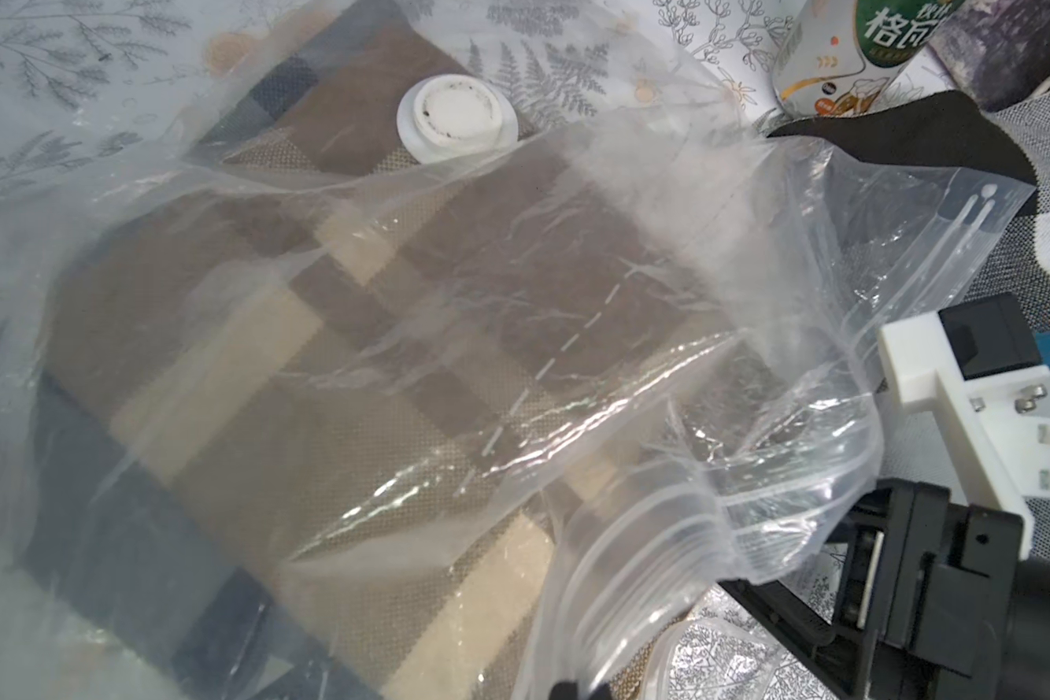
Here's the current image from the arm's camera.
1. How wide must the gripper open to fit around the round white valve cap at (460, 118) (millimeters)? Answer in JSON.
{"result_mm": 64}
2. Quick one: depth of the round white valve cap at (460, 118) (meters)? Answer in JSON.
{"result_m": 0.284}
